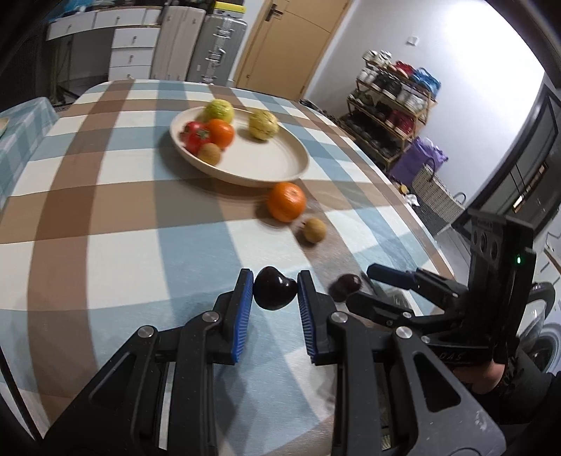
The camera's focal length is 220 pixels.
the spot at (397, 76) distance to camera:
46.2 in
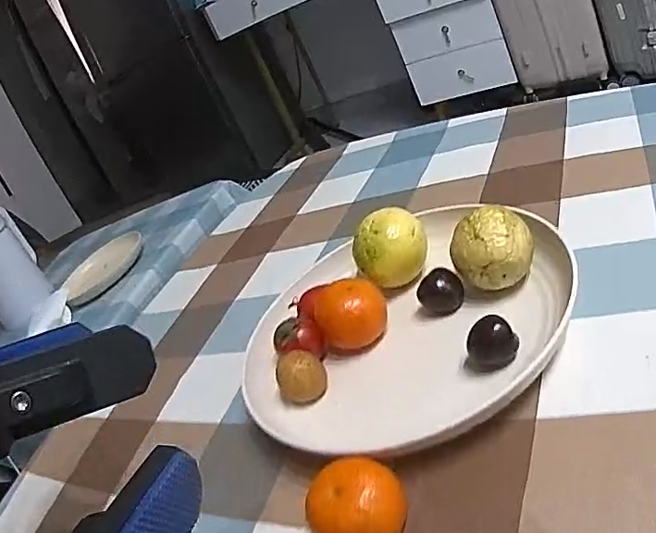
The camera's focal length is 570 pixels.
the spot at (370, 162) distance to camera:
23.0 in
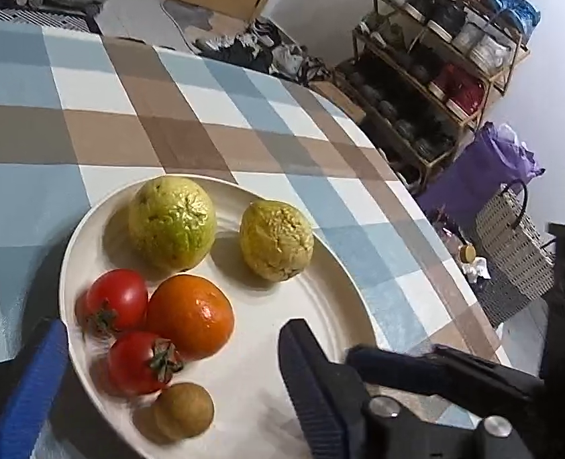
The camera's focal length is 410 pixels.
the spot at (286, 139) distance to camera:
17.2 in
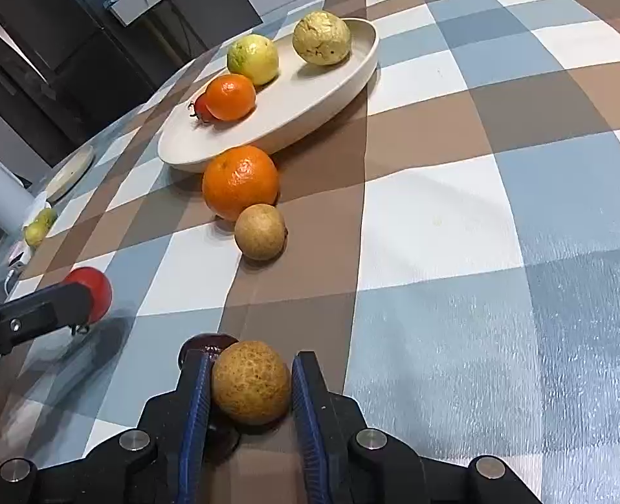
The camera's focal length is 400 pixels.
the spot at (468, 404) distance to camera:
4.2 in
